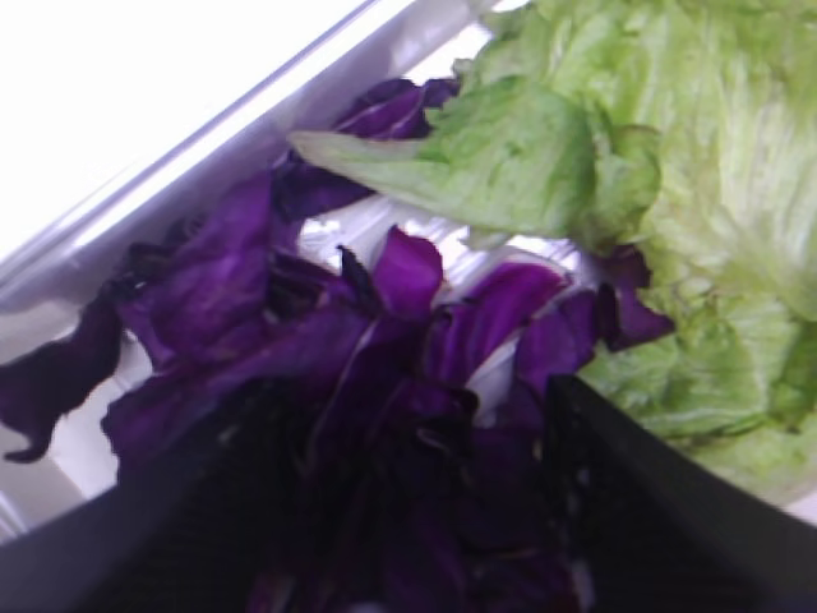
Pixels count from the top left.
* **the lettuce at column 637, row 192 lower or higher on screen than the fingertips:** Higher.
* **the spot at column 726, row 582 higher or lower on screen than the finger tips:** Lower.
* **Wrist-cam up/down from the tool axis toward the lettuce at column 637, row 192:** Up.
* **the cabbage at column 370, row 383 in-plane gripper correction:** Left 0.9 cm; up 0.4 cm.
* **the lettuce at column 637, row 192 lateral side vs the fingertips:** Right.
